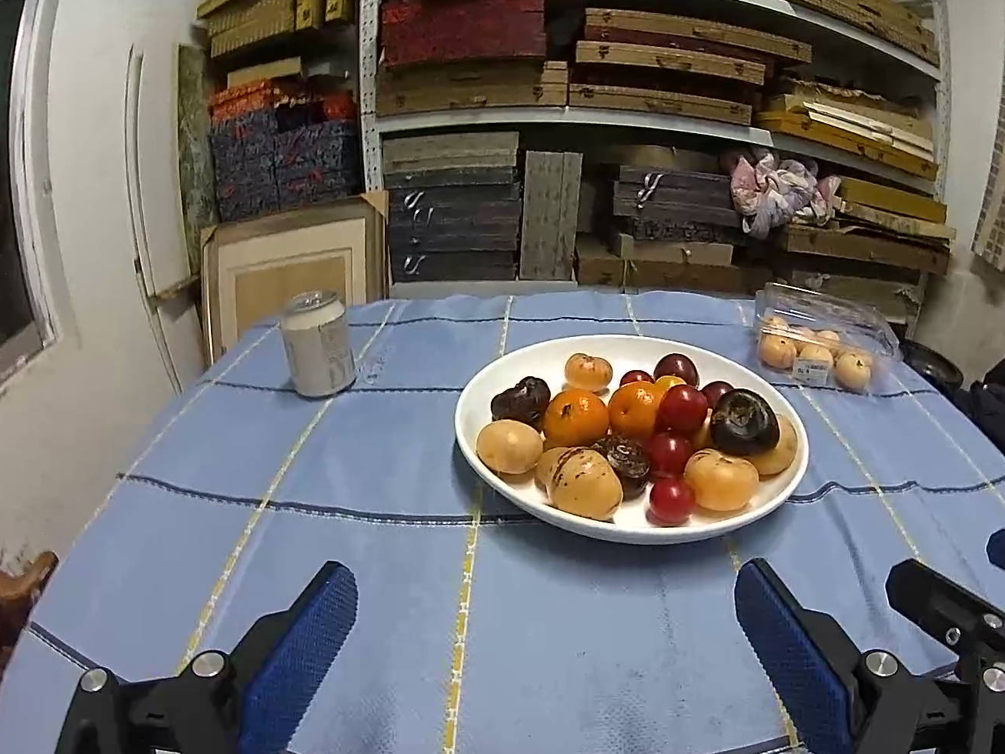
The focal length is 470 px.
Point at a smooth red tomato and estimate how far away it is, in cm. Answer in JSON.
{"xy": [683, 408], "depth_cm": 29.7}
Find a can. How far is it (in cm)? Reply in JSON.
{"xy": [315, 325], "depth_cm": 37.9}
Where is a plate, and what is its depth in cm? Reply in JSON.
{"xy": [628, 353], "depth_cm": 43.8}
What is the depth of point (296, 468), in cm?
32.8
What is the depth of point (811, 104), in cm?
100.0
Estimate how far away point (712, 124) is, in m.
1.090
